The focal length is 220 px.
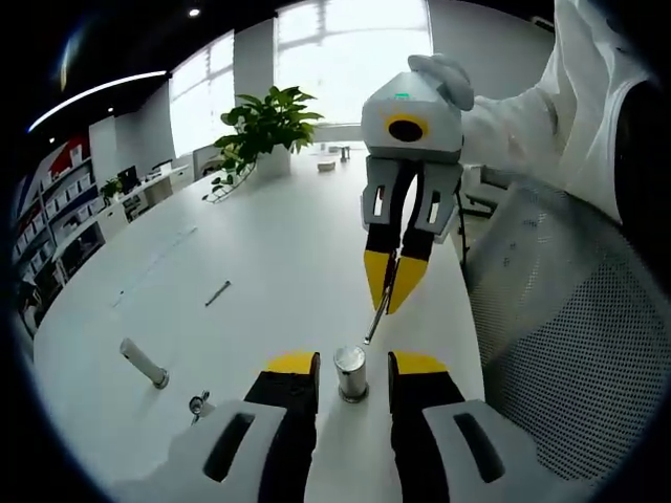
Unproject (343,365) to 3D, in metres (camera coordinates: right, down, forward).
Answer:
(-0.004, 0.069, 0.127)

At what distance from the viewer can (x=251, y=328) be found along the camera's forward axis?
0.225m

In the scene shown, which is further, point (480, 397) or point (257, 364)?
point (257, 364)

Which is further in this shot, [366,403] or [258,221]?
[258,221]

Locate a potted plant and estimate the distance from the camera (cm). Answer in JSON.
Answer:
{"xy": [264, 126], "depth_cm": 64.3}

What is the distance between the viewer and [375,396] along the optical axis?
162 millimetres

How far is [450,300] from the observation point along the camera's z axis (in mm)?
250

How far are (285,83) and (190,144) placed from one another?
2.046 metres

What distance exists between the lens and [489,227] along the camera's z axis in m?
0.267

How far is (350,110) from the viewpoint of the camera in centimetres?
202.2

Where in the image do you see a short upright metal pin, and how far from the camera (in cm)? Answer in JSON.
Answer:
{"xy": [351, 371], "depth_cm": 12.5}

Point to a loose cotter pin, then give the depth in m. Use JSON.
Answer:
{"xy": [218, 292], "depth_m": 0.271}

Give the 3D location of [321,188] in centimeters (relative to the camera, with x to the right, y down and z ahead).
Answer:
(-8.4, -19.8, 62.6)

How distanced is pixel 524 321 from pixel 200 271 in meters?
0.462

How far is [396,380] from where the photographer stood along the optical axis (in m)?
0.080

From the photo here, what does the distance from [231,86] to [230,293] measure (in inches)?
130.34

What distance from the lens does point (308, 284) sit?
28.6 centimetres

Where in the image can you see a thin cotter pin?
[374,324]

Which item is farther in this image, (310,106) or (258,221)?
(310,106)

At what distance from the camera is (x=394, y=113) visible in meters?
0.113
